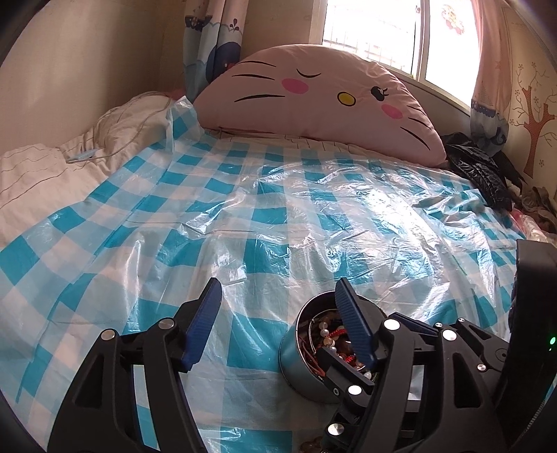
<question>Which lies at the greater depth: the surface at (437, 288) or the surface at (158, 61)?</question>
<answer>I'd go with the surface at (158, 61).</answer>
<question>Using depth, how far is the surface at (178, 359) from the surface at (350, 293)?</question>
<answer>I'd say 8.5 centimeters.</answer>
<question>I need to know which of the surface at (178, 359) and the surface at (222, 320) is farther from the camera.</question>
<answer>The surface at (222, 320) is deeper.</answer>
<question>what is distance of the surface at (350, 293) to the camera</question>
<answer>Close to 10.2 centimeters.</answer>
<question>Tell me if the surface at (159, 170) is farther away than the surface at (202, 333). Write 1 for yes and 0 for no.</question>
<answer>1</answer>
